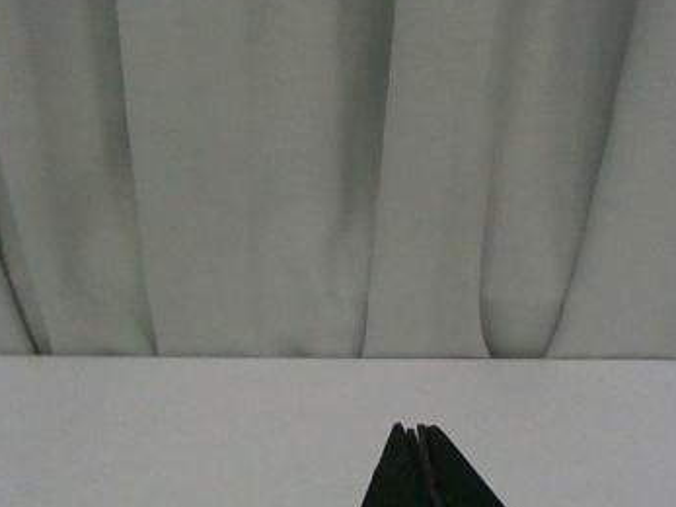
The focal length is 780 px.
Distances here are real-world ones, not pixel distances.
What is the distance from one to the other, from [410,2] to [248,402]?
0.269 metres

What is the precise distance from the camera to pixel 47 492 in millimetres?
440

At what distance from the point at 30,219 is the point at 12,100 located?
0.081 metres

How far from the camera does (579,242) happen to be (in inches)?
19.44

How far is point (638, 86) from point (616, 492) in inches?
8.92

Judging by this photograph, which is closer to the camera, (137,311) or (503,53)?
(503,53)

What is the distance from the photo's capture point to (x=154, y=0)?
393 millimetres

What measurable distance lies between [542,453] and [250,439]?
0.178 meters

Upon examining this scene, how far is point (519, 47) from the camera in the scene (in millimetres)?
420

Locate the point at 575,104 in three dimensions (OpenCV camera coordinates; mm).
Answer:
(135, -85, 445)

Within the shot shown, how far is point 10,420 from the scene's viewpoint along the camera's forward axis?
49.0 centimetres

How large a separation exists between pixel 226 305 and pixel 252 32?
18.9cm

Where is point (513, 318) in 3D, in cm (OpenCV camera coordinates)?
(11.9, 4.4, 52.9)

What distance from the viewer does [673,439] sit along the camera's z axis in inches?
18.81

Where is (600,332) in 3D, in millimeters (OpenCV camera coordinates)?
(178, 53, 526)

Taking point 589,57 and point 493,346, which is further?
point 493,346

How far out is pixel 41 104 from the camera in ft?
1.429

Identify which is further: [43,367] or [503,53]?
[43,367]

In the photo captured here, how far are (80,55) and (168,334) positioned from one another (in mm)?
199

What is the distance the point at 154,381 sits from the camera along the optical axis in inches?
20.70

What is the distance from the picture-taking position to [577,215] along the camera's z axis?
48.3cm
